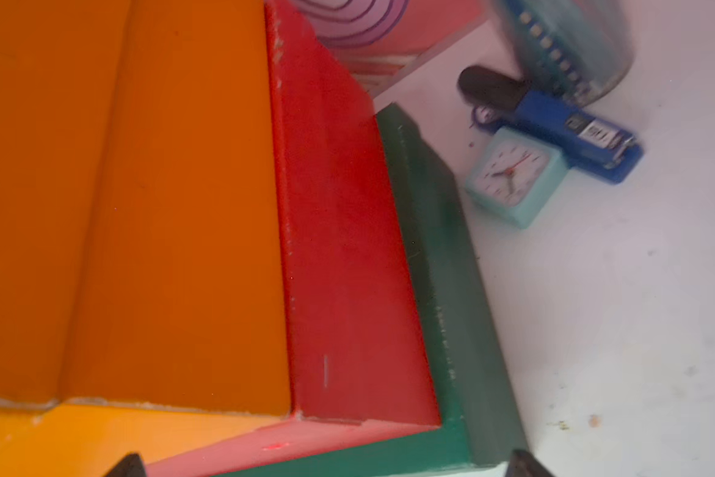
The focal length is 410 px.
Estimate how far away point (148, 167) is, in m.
0.14
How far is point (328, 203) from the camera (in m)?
0.22
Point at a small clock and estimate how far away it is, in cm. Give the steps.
Pixel: (521, 168)
Opposite edges: (483, 155), (550, 195)
Size in pixels = √((550 − 483)² + (195 − 155)²) = 78 px
Real size ≈ 6.4 cm
Distance from the camera = focal length × real size ÷ size in pixels = 410 × 6.4 ÷ 78 = 33.6 cm
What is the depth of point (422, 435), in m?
0.24
